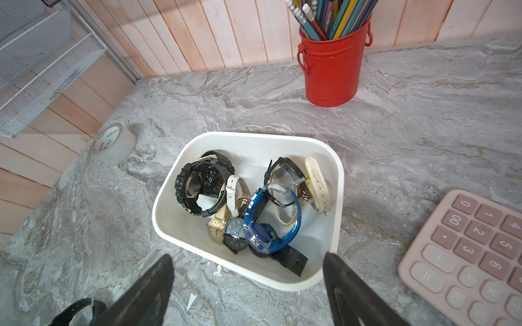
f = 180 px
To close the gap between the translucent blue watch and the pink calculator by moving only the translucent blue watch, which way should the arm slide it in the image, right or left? Right
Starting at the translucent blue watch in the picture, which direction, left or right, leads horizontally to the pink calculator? Right
